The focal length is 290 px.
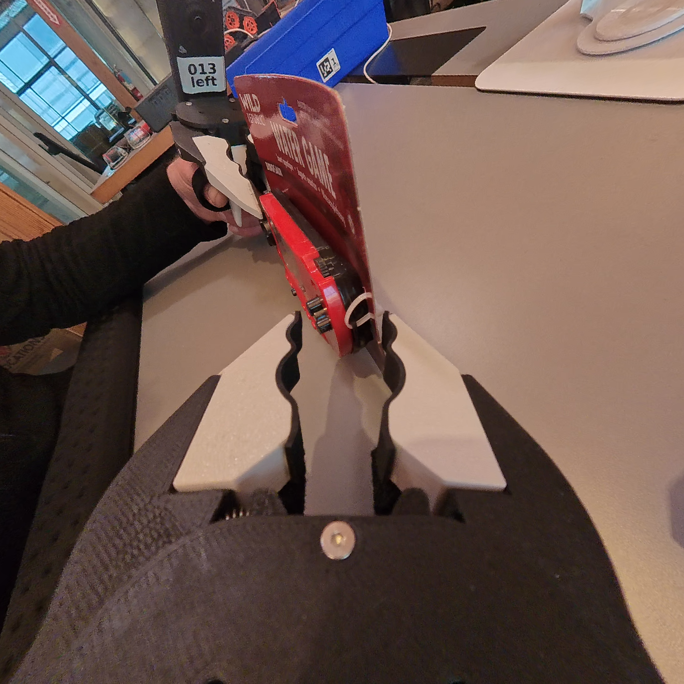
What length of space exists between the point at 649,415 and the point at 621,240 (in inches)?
3.99

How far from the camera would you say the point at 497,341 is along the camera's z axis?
0.166 m

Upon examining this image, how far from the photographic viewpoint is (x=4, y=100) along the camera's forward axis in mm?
3764

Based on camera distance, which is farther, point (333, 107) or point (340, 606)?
point (333, 107)

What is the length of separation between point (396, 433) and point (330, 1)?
2.300 ft

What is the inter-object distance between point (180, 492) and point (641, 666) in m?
0.080

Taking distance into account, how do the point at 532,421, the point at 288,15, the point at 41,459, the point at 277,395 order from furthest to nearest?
the point at 288,15
the point at 41,459
the point at 532,421
the point at 277,395

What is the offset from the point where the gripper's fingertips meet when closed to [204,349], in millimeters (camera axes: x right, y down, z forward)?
(-145, 23, 149)

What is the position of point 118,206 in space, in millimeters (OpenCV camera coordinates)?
(-275, -166, 353)

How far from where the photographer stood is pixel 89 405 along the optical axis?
30.7cm

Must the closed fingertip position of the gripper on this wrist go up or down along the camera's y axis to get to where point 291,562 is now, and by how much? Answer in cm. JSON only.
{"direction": "down", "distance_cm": 5.1}

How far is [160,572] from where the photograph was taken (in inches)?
1.79

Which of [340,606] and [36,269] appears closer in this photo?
[340,606]

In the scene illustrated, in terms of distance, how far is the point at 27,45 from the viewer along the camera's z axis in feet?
12.672

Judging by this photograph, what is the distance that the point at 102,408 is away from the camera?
0.957ft

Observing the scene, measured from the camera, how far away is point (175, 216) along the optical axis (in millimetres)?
354

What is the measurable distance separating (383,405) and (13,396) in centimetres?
41.7

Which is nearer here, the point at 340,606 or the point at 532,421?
the point at 340,606

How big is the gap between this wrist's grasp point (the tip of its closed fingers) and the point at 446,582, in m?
0.121

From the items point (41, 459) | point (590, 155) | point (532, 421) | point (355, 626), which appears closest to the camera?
point (355, 626)

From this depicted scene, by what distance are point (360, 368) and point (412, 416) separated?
122 mm

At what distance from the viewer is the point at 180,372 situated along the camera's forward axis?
0.985 ft

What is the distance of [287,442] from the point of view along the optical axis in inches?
2.78

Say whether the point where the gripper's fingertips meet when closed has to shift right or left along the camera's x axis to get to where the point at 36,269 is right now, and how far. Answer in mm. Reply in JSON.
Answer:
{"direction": "left", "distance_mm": 386}

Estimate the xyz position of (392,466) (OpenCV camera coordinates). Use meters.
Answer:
(0.013, 0.032, 0.073)

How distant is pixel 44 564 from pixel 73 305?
32.0cm

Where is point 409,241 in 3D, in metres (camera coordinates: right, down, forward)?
(0.057, -0.085, 0.242)
